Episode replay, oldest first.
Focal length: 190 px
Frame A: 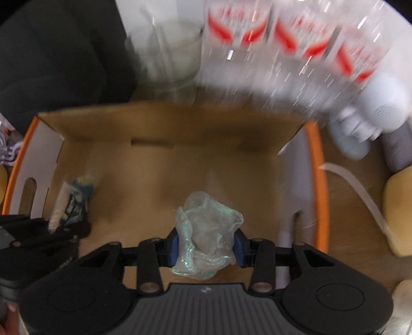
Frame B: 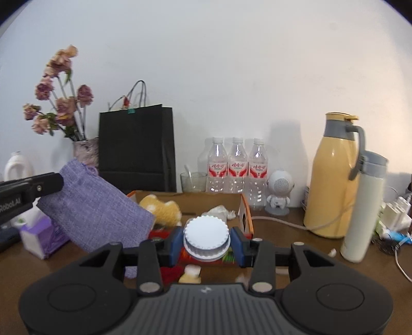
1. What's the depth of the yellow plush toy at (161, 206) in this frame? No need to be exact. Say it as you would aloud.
four hundred twenty-five millimetres
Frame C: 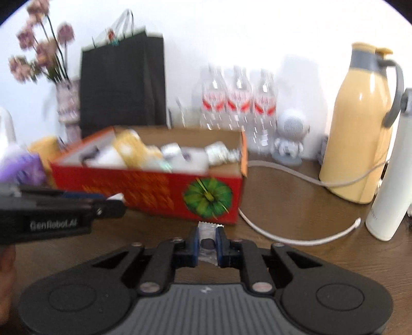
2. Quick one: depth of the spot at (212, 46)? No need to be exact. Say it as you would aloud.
four hundred nine millimetres
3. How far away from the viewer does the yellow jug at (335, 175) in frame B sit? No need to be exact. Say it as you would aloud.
three hundred eighty-two millimetres
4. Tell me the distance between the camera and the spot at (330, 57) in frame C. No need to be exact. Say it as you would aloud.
three hundred forty-three millimetres
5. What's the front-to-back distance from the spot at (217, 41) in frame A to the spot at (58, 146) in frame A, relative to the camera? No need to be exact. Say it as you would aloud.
seventy-six millimetres
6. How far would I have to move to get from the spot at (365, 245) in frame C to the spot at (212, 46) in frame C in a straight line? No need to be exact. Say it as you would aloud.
five hundred forty-six millimetres
